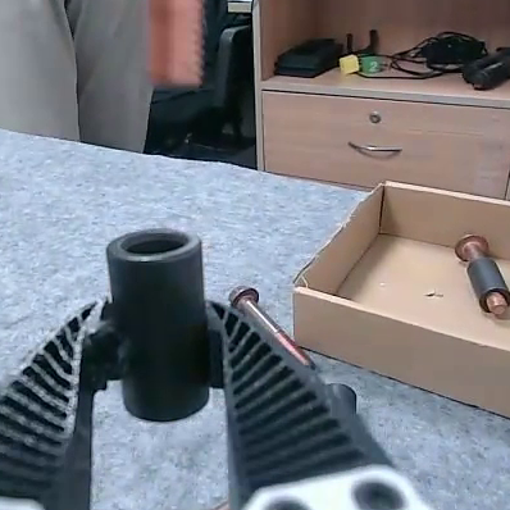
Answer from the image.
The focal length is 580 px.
The upright sleeve: how wide in centimeters? 1.9 cm
What is the distance between the camera and the upright sleeve in centimeters? 11.5 cm
So how long's the upright sleeve in centimeters? 4.1 cm
